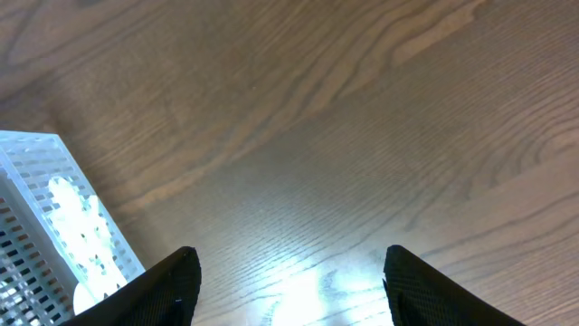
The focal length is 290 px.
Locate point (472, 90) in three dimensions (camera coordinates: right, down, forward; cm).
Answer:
(21.0, -8.1, 32.9)

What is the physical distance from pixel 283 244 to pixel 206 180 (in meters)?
0.125

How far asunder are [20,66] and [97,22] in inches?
4.58

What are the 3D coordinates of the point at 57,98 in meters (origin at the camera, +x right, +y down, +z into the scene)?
(-0.289, -0.080, 0.365)

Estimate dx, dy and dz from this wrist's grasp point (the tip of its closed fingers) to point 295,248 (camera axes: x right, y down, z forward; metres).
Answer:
(0.011, 0.074, 0.272)

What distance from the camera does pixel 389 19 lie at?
1.071ft

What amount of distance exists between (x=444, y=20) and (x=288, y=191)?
26.2 centimetres

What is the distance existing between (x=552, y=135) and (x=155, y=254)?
49.8 centimetres

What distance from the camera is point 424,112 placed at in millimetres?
336

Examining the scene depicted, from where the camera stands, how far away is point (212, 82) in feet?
1.146

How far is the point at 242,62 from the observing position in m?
0.344

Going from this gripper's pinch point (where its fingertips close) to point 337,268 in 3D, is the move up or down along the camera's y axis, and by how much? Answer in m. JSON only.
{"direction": "down", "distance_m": 0.098}

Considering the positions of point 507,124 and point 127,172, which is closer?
point 507,124

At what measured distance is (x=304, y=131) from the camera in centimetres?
34.8

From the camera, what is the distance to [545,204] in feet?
1.108

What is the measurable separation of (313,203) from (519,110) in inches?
10.10

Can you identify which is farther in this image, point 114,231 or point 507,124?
point 114,231

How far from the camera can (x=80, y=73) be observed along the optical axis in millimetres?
359

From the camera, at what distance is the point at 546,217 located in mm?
339

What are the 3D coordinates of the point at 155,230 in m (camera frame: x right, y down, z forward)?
(-0.170, 0.089, 0.377)

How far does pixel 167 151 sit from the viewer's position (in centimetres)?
36.3

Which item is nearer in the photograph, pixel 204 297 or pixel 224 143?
pixel 224 143

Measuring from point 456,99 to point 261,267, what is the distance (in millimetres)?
307

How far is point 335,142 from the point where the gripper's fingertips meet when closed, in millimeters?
265

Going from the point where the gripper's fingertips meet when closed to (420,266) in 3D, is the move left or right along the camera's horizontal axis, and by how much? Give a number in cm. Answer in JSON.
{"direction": "right", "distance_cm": 3.5}
